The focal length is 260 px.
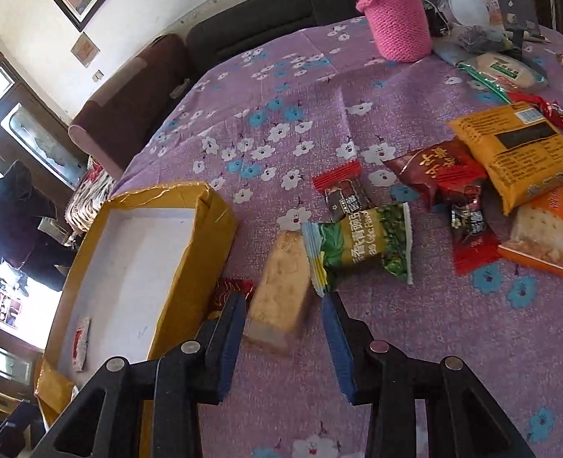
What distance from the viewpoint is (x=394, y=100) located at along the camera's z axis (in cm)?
20.7

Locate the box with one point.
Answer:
(173,278)

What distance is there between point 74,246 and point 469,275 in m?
3.162

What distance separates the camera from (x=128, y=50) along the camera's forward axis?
144.4 centimetres

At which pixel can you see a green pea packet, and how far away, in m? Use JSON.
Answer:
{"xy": [358, 247], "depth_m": 0.136}

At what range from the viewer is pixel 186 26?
1.280 metres

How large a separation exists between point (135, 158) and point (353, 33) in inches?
17.78

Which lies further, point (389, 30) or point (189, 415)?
point (389, 30)

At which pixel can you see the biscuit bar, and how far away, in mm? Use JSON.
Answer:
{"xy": [282, 291], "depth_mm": 160}

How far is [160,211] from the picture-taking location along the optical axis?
0.269 meters

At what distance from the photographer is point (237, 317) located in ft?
0.331

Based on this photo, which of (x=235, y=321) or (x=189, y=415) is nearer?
(x=189, y=415)

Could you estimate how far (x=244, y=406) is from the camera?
0.448ft

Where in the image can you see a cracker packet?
[546, 232]

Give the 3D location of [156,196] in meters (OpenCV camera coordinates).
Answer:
(-0.134, -0.035, 0.252)

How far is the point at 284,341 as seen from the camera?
15.1cm

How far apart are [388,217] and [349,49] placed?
0.329 meters

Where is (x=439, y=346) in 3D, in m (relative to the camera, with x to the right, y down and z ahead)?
(0.086, 0.064, 0.111)

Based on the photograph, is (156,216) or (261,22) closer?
(156,216)

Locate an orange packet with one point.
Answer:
(521, 148)

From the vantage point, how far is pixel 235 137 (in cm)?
28.2

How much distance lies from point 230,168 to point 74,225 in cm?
271.2
